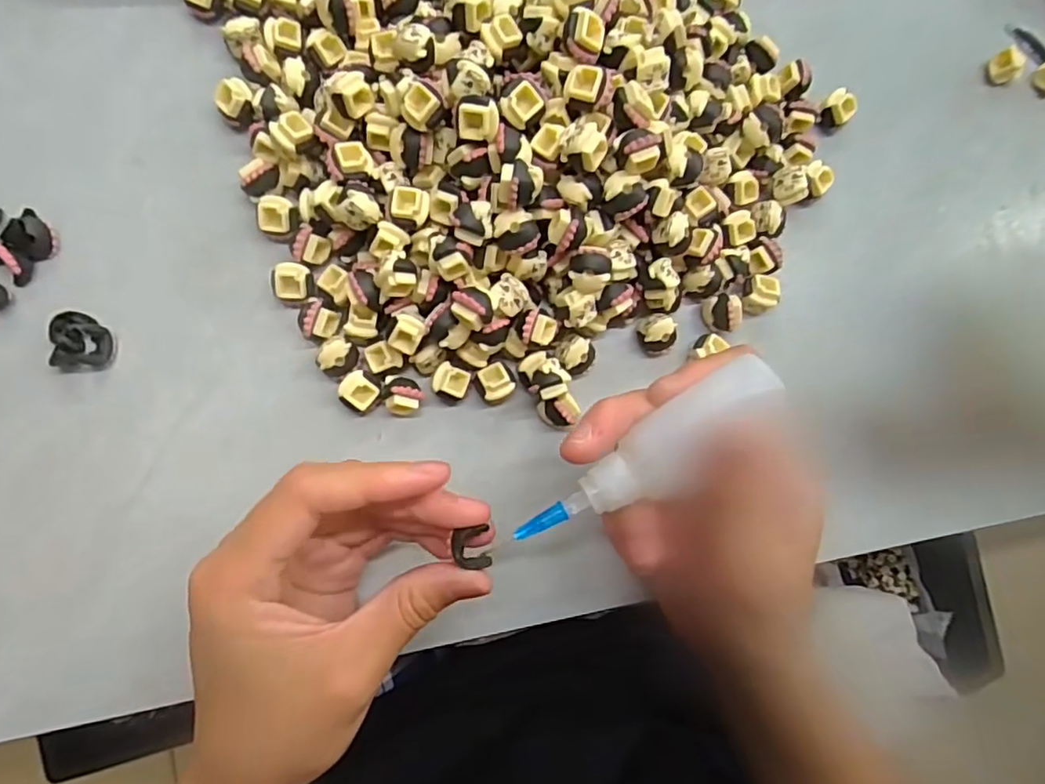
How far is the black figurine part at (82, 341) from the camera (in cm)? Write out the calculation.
Endpoints: (50, 340), (115, 340)
Actual size ≈ 2.5 cm
Apparent size = 115 - 50 = 65 px
Focal length ≈ 590 px
Depth = focal length × actual size / apparent size = 590 × 2.5 / 65 = 22.7 cm
